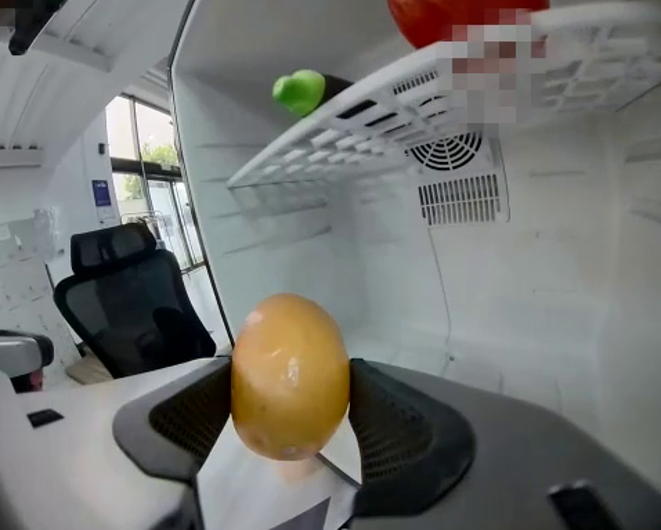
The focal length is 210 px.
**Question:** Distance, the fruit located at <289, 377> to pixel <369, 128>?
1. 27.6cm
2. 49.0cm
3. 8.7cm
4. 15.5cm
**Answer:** 4

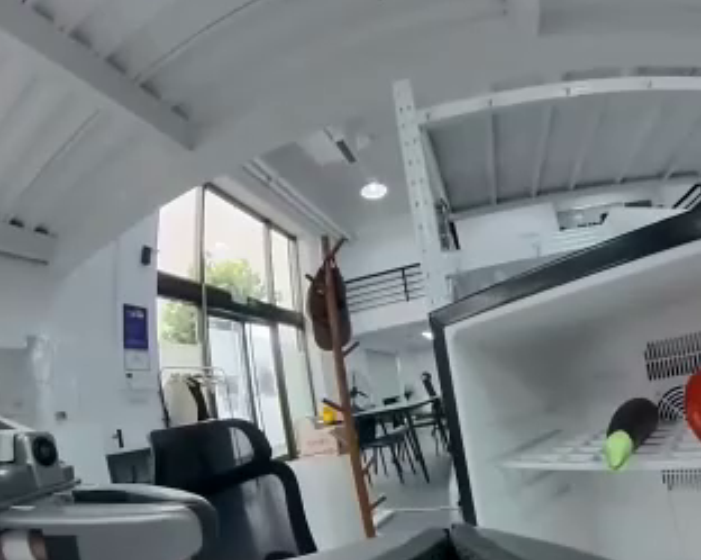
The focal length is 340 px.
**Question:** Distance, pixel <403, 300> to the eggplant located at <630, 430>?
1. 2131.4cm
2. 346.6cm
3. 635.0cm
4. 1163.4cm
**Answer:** 3

